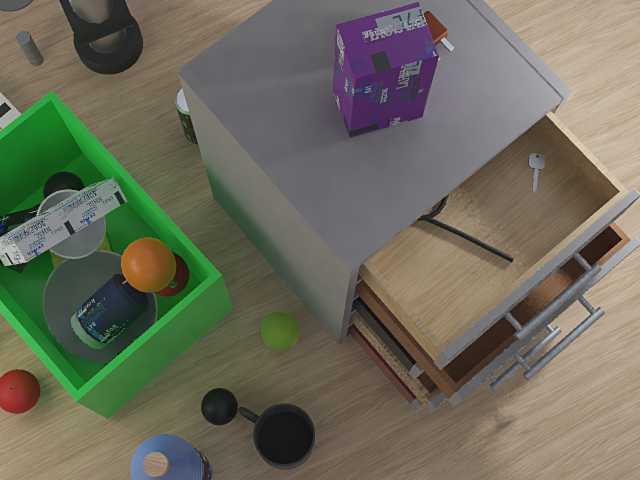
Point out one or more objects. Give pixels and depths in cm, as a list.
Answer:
- ball (219, 406): 151.2 cm
- jar (108, 312): 150.5 cm

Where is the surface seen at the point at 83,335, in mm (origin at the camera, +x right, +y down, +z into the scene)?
(-358, 145, 1520)

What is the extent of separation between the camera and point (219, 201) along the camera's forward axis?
163.4 cm

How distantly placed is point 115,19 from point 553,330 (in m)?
0.83

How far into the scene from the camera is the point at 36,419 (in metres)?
1.56

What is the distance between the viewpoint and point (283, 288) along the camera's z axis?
5.321ft

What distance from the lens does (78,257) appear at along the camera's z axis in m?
1.50

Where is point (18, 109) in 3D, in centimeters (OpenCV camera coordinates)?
(-51.2, -22.2, 170.4)

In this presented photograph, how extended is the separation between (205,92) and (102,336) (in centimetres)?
49.3

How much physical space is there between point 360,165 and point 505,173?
210mm

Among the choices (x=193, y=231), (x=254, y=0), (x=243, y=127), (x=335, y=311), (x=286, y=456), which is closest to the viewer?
(x=243, y=127)

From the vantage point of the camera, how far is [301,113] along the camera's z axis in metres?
1.20

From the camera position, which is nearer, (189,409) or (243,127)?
(243,127)

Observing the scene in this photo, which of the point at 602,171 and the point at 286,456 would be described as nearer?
the point at 602,171

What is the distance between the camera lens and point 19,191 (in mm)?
1620

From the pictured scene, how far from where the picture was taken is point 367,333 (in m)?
1.46

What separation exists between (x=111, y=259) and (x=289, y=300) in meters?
0.29

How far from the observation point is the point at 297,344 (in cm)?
159.7
